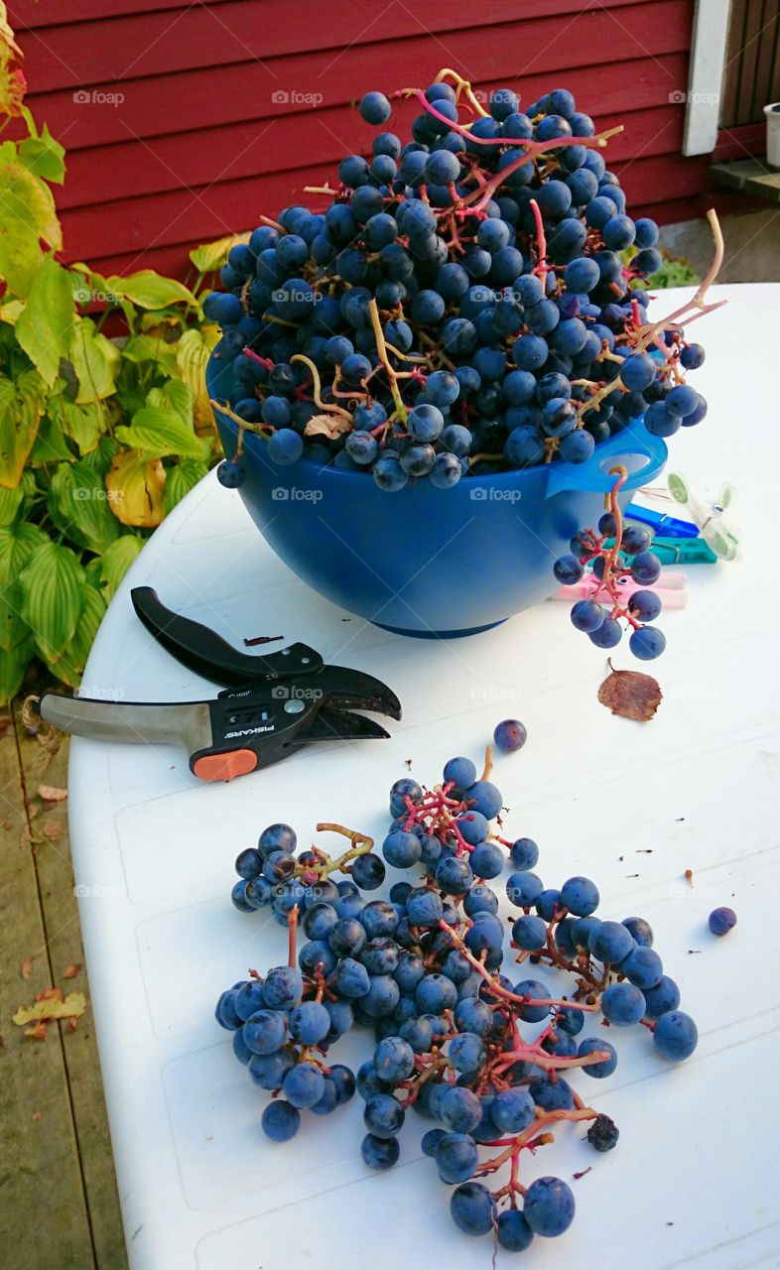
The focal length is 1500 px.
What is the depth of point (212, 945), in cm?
74.8
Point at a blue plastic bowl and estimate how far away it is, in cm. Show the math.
Location: (431, 529)
Edges: (252, 517), (625, 506)
Apparent span = sqrt((625 - 252)^2 + (517 - 506)^2) = 373 px
Physical span ≈ 19.9 cm
Depth = focal length * physical span / apparent span = 1500 * 19.9 / 373 = 80.0 cm
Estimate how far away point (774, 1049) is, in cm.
69.0
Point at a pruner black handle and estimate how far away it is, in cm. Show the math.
Location: (216, 648)
Edges: (132, 604), (310, 674)
Apparent span = sqrt((310 - 132)^2 + (674 - 604)^2) = 191 px
Physical span ≈ 11.2 cm
Depth = focal length * physical span / apparent span = 1500 * 11.2 / 191 = 88.0 cm
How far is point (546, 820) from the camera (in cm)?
79.6
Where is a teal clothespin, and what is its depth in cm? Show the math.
Location: (679, 550)
Edges: (604, 543), (716, 557)
Apparent span = sqrt((716 - 604)^2 + (557 - 543)^2) = 113 px
Physical span ≈ 7.2 cm
Depth = focal length * physical span / apparent span = 1500 * 7.2 / 113 = 95.6 cm
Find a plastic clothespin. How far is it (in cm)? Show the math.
Location: (628, 590)
Edges: (557, 590), (686, 592)
Apparent span = sqrt((686 - 557)^2 + (592 - 590)^2) = 129 px
Physical span ≈ 8.1 cm
Depth = focal length * physical span / apparent span = 1500 * 8.1 / 129 = 94.2 cm
